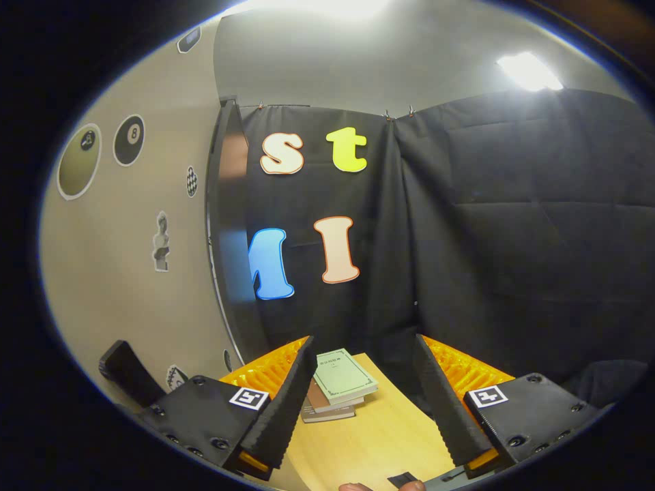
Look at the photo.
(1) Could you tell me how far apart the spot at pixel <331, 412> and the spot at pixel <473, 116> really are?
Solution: It comes to 1374 millimetres.
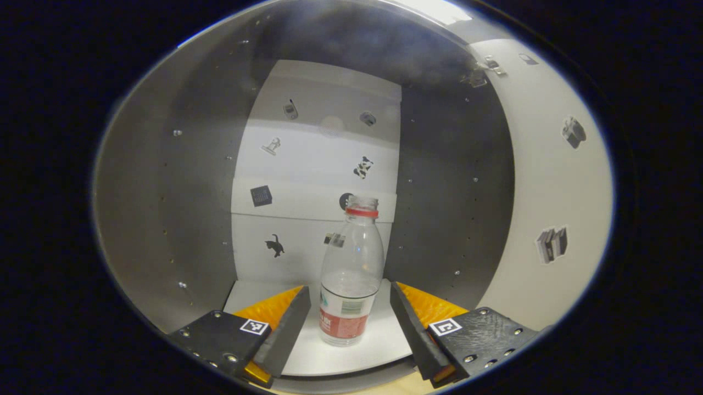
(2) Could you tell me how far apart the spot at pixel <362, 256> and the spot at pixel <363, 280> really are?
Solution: It comes to 27 millimetres.
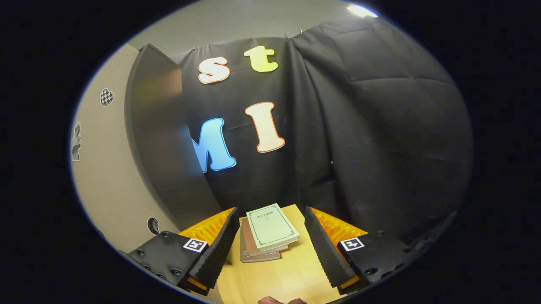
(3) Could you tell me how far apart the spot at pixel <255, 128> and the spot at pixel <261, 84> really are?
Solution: It comes to 306 millimetres.
